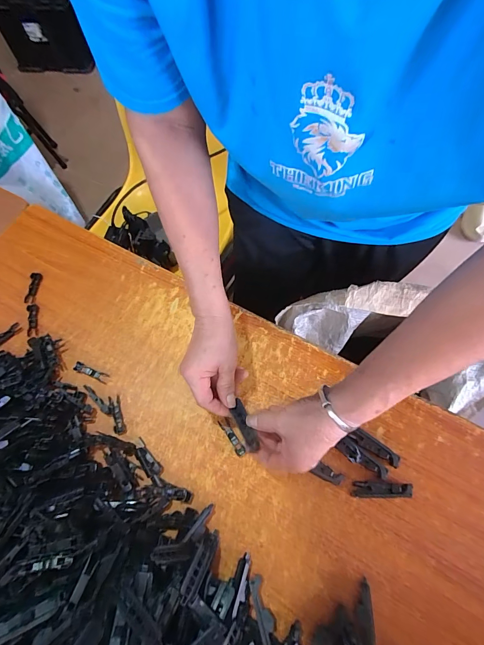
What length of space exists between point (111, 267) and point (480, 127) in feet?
1.65

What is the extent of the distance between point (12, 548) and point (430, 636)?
471 mm

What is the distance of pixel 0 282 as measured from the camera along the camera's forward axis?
53.1cm

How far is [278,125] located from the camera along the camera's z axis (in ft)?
0.84

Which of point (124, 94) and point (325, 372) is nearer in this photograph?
point (124, 94)

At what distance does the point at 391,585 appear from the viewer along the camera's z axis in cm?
38.0

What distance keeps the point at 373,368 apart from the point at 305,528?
9.35 inches

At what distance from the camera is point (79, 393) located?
460 mm

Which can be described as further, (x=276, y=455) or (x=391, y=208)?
(x=276, y=455)

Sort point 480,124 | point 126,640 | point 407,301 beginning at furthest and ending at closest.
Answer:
point 407,301, point 126,640, point 480,124

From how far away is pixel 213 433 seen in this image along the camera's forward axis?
44.7cm

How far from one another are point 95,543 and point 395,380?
1.189ft

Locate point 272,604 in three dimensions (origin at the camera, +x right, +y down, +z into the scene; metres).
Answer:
(0.036, 0.333, 0.373)

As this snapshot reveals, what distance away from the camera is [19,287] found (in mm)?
528

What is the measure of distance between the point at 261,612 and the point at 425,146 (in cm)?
48.2

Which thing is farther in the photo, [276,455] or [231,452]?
[231,452]

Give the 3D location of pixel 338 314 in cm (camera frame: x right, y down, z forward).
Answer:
(16.5, -1.2, 57.1)

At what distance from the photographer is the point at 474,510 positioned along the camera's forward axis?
41.2 centimetres

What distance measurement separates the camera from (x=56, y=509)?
36.3cm

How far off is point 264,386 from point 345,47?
37.8 centimetres

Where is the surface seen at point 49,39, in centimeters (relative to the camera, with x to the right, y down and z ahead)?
(-94.3, -137.8, 162.2)

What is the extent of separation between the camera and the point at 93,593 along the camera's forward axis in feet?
1.05

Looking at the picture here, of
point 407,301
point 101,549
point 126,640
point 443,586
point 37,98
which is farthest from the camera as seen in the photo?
point 37,98
